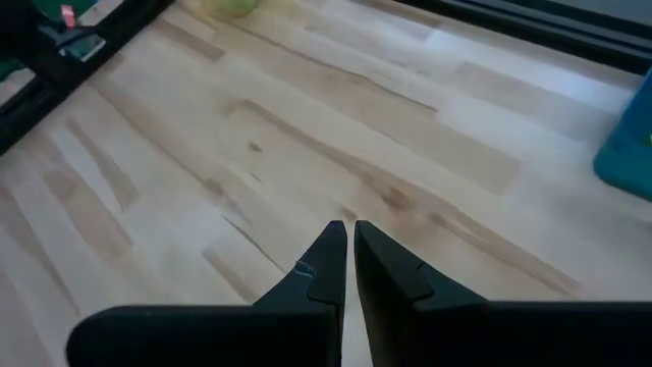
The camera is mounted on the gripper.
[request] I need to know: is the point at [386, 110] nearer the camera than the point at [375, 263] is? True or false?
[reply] false
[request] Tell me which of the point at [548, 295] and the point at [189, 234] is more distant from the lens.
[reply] the point at [189, 234]
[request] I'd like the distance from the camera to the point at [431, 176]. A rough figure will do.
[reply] around 326 mm
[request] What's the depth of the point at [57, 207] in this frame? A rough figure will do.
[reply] around 435 mm
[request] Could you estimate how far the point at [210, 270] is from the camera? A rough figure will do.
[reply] around 341 mm
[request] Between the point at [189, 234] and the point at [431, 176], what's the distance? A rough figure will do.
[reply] around 265 mm
